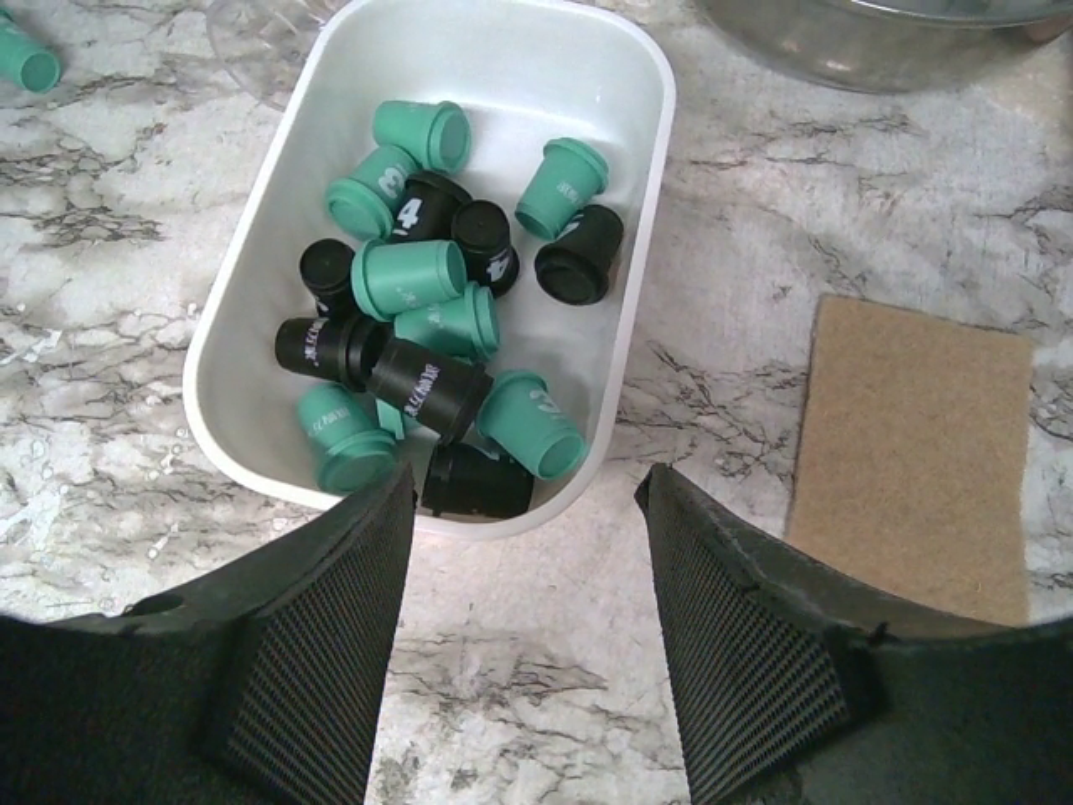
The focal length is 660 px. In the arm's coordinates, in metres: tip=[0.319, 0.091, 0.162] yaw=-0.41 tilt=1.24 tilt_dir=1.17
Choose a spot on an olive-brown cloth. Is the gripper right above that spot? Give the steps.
Olive-brown cloth: pixel (914, 435)
Spot straight below the gripper: (532, 567)
Gap right in the image ~ 0.176 m
Gap up in the image ~ 0.059 m
Image right, in the arm's axes = (cos(yaw), sin(yaw)) = (cos(-0.41), sin(-0.41)) = (0.917, -0.399)
Image up, in the arm's axes = (-sin(yaw), cos(yaw)) = (0.399, 0.917)
Move = gap right * image right + gap up * image up = 0.176 * (0.917, -0.399) + 0.059 * (0.399, 0.917) = (0.185, -0.016) m
New position = tip + move = (0.319, 0.091) + (0.185, -0.016) = (0.504, 0.075) m
Length of the move = sqrt(0.185**2 + (-0.016)**2) = 0.186 m
Lined up (within 0.02 m)? 0.186 >= 0.02, so no
